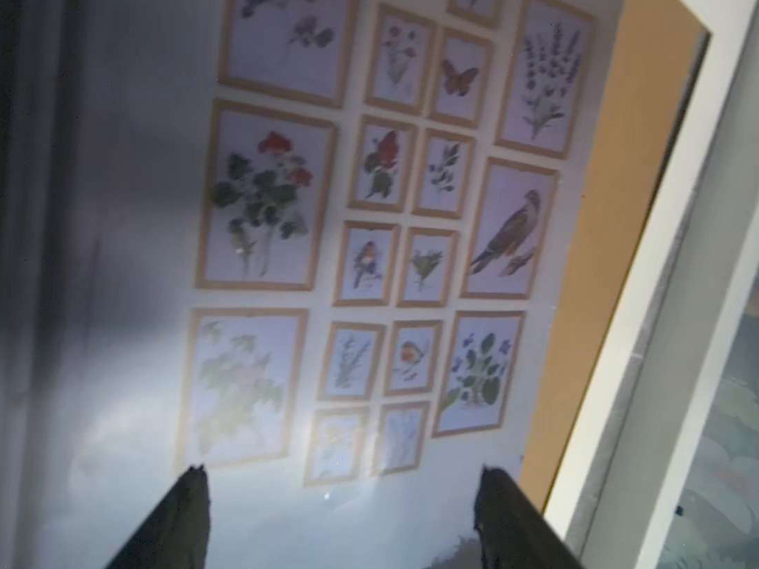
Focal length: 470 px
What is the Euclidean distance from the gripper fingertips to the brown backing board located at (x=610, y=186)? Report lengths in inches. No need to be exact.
approximately 6 in
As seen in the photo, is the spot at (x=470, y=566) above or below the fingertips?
below
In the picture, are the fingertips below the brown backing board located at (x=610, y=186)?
yes
